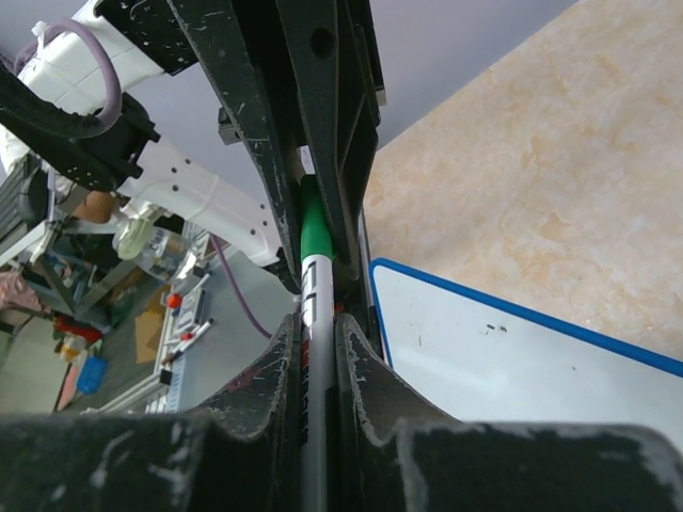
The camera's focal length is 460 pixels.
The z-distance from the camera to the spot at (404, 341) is 401 millimetres.
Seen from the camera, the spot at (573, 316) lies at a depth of 441 millimetres.
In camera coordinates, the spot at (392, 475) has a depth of 31 millimetres.
